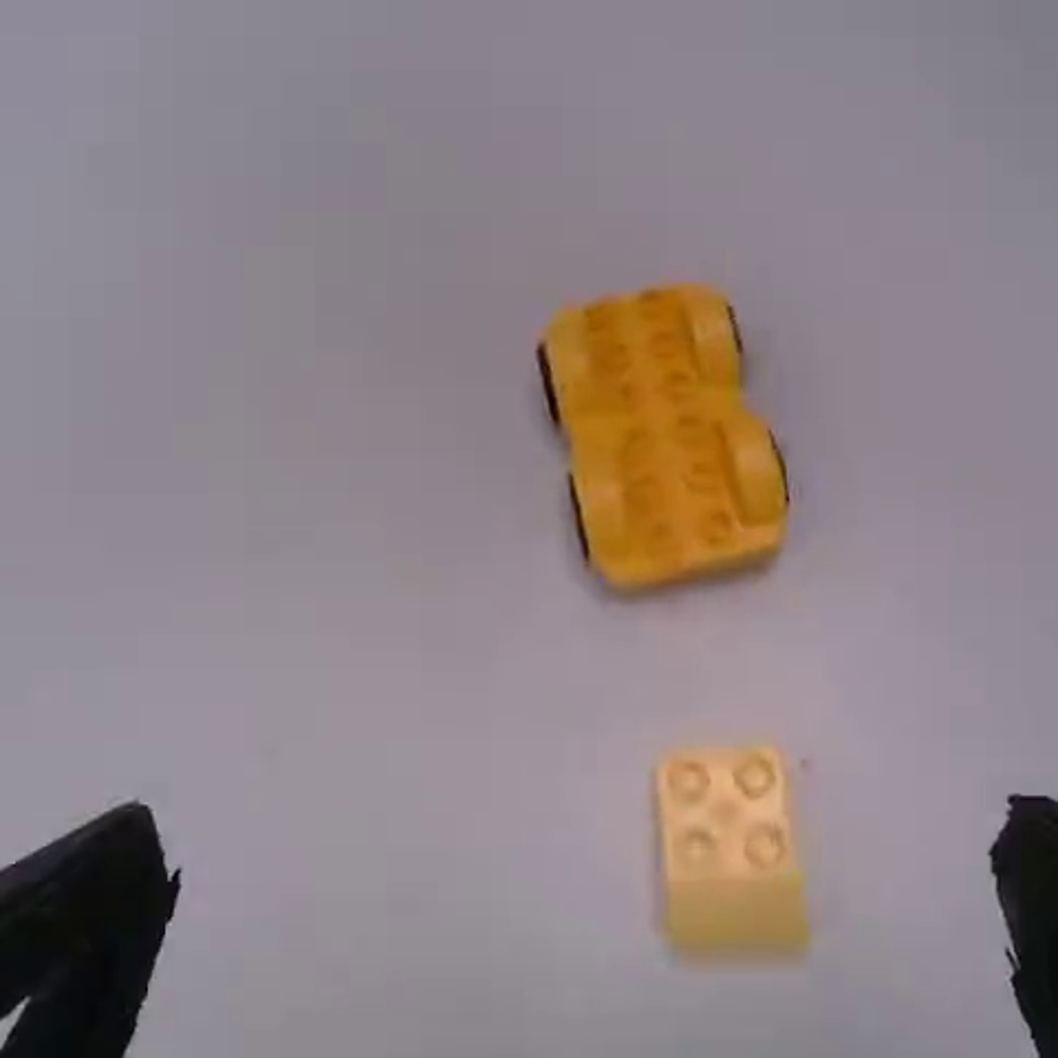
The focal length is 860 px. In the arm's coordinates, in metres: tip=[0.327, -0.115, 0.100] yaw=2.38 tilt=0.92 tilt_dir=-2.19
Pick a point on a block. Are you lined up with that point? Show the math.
Block: pixel (735, 851)
Spot straight below the gripper: (682, 904)
Offset right in the image ≈ 0.014 m
Offset up in the image ≈ 0.012 m
Image right, in the arm's axes = (cos(yaw), sin(yaw)) = (cos(2.38), sin(2.38)) = (-0.724, 0.690)
Image up, in the arm's axes = (-sin(yaw), cos(yaw)) = (-0.690, -0.724)
Move = offset right * image right + offset up * image up = 0.014 * (-0.724, 0.690) + 0.012 * (-0.690, -0.724) = (-0.018, 0.001) m
Target = tip + move = (0.327, -0.115) + (-0.018, 0.001) = (0.309, -0.114) m
Length of the move = sqrt((-0.018)^2 + 0.001^2) = 0.018 m
Lined up (within 0.02 m)? 0.018 < 0.02, so yes
